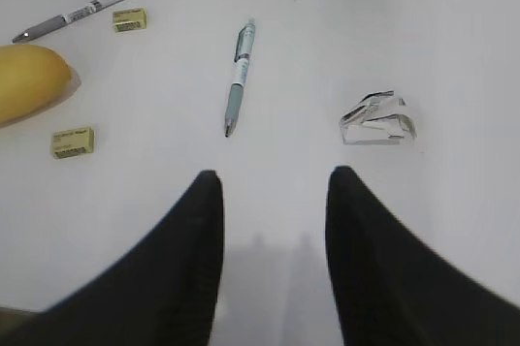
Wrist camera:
Query: Quick one: depth of the blue-grey pen @ (x=246, y=35) (cm)?
Result: roughly 47 cm
Query: What's the sideways correction so the jaws line up with the blue-grey pen @ (x=246, y=35) (cm)?
Result: 2 cm to the left
